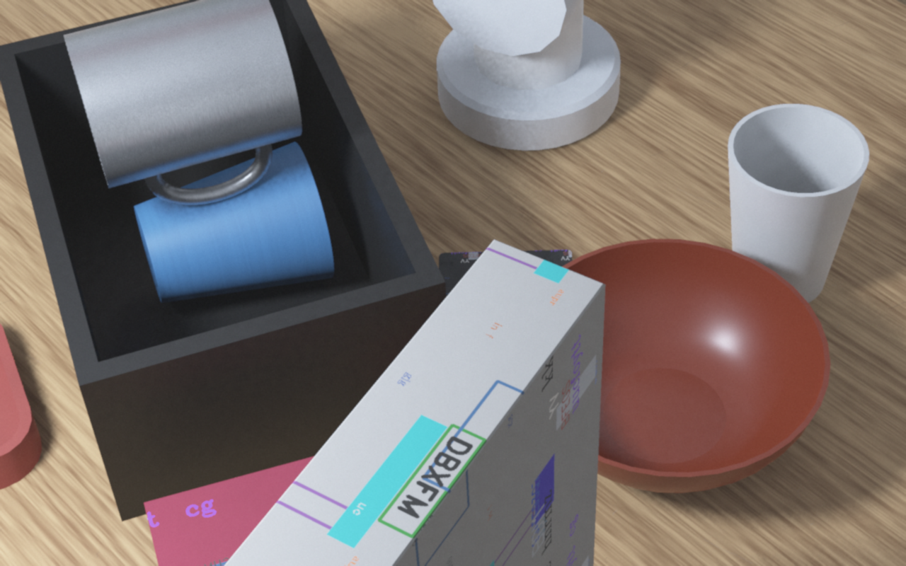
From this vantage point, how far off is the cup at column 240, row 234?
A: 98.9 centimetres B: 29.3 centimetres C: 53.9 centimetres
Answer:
A
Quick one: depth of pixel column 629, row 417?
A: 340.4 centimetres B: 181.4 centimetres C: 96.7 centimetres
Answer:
C
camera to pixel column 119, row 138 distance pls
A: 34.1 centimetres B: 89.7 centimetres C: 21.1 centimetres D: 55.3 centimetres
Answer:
B
